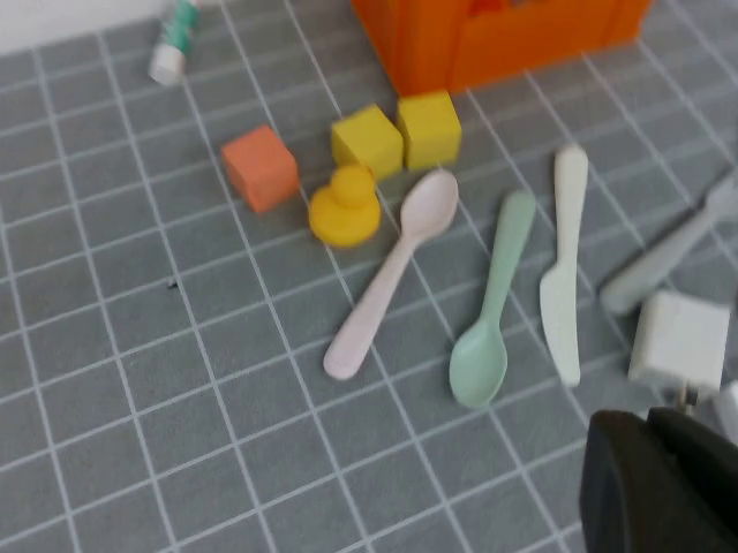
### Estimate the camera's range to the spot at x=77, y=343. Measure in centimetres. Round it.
43 cm

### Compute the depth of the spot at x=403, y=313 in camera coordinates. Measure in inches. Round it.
17 in

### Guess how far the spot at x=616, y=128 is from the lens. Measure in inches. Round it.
20 in

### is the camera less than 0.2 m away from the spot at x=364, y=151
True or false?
False

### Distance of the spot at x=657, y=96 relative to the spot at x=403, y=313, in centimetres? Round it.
26 cm

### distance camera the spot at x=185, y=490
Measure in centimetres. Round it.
39 cm

